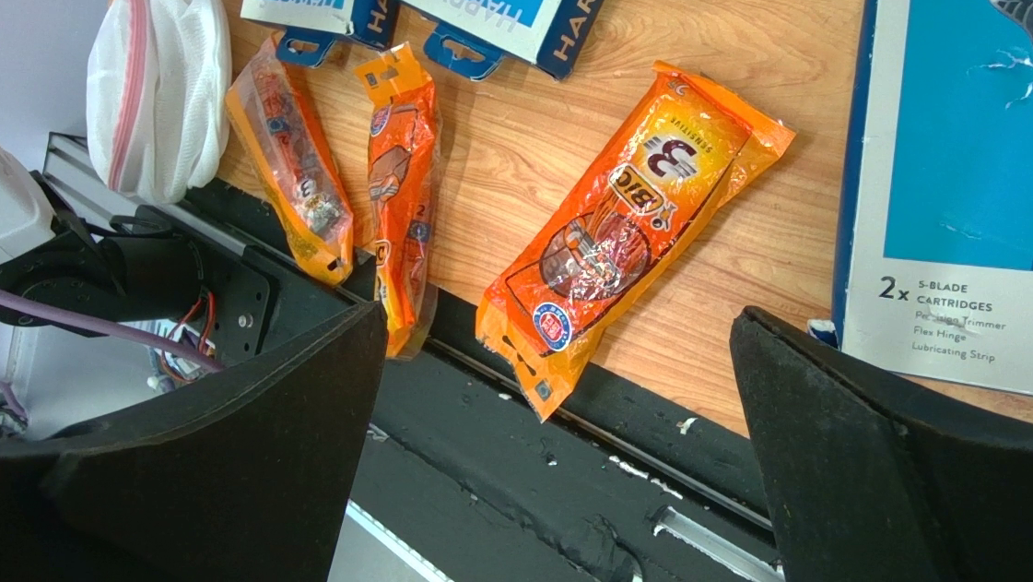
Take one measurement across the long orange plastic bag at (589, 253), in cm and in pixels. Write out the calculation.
Actual size ~ 17.9 cm
Edge pixels: (501, 354), (732, 94)
Size in pixels = sqrt((732 - 501)**2 + (354 - 94)**2) = 348 px
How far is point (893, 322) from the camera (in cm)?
21.4
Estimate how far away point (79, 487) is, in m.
0.057
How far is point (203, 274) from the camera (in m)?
0.456
